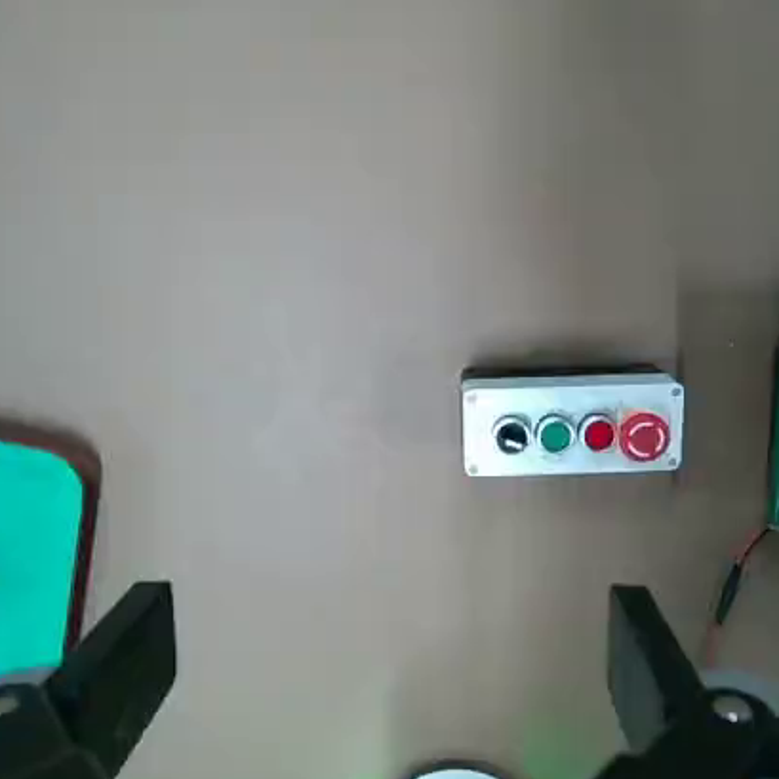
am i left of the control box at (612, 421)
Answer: Yes.
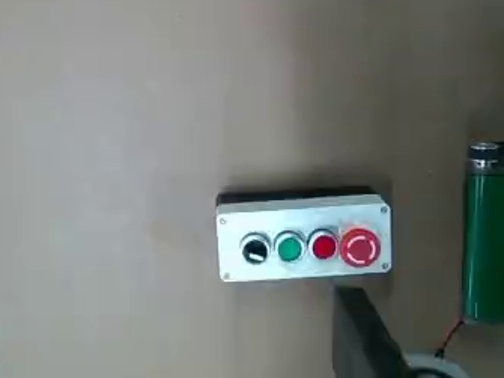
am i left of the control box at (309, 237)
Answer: Yes.
